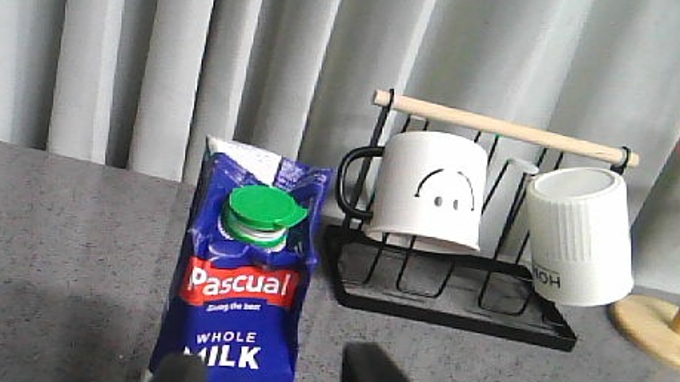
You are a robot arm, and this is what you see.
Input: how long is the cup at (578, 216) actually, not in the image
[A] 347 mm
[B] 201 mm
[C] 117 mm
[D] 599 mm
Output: C
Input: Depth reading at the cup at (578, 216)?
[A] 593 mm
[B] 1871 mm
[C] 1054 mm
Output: A
